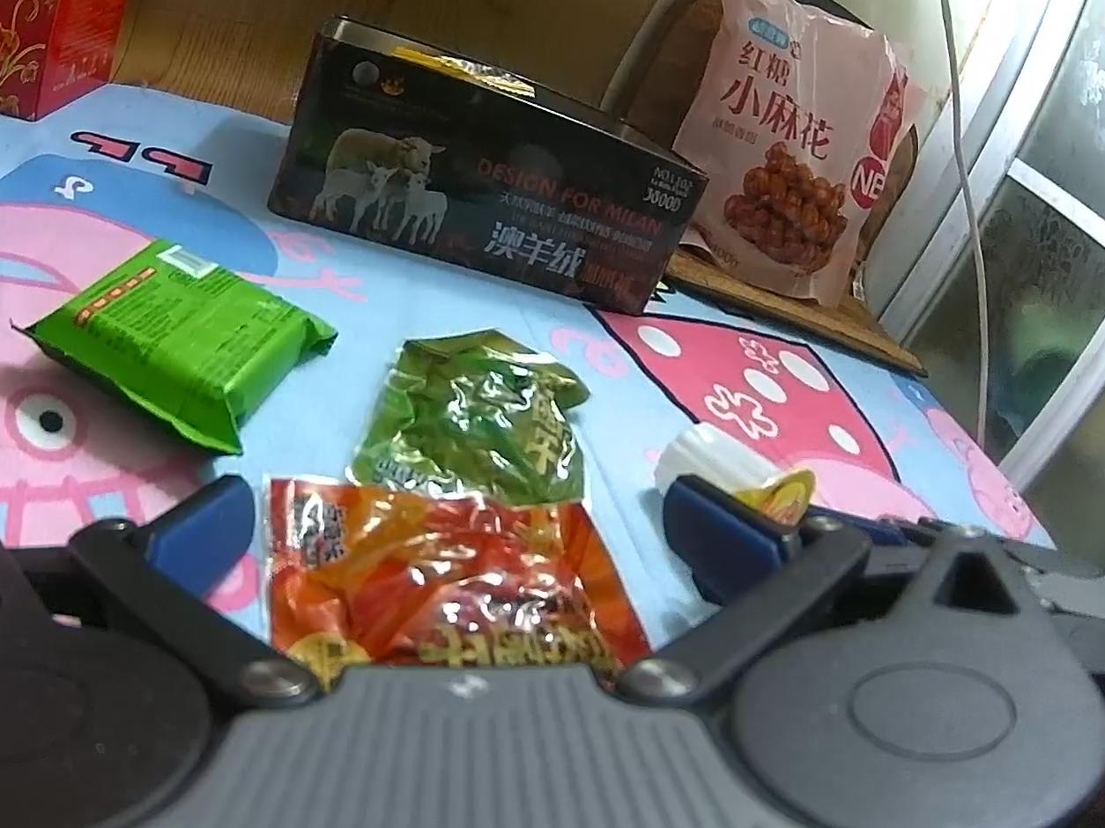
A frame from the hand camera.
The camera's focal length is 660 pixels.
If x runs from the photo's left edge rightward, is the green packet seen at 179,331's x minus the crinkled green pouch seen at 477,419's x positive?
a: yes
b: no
b
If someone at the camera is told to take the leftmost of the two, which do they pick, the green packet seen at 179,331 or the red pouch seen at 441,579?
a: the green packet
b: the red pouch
a
